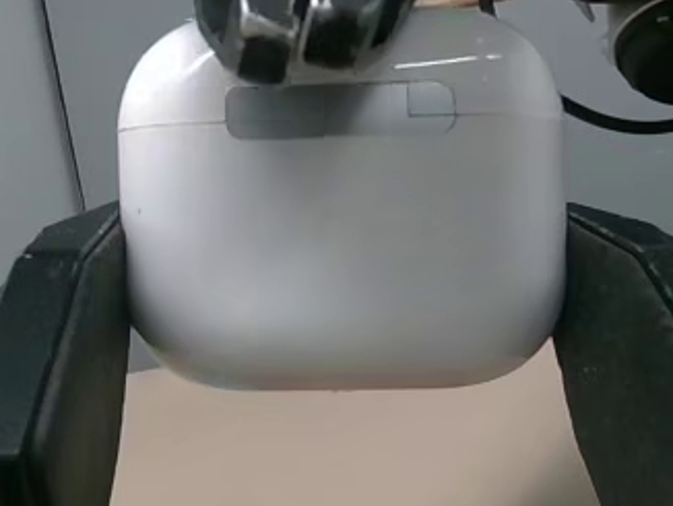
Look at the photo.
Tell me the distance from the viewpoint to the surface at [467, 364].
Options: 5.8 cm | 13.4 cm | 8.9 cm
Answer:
8.9 cm
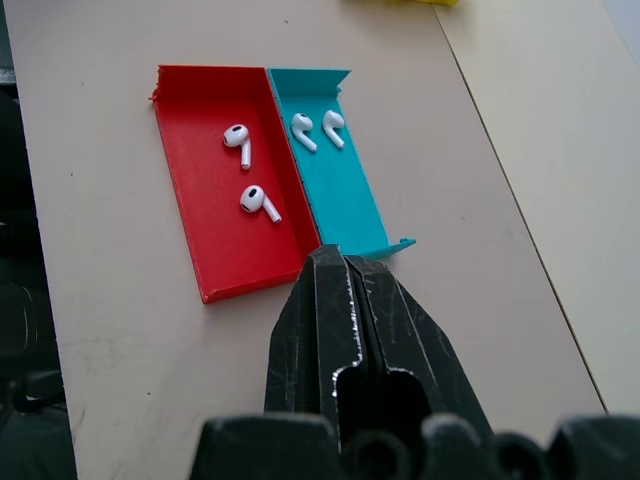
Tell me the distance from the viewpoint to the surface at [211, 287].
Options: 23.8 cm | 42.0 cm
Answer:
23.8 cm
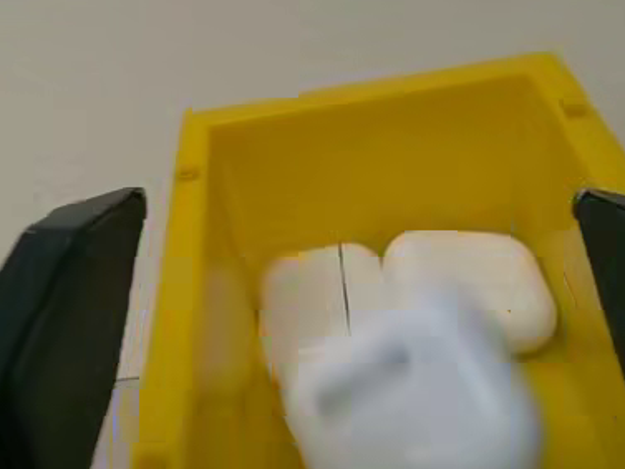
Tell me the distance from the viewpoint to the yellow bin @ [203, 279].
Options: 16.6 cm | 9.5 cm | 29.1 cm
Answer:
16.6 cm
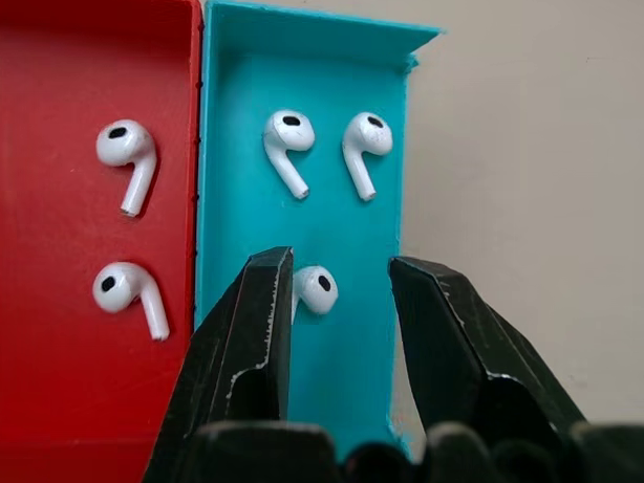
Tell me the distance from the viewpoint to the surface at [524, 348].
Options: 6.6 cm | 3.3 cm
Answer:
6.6 cm
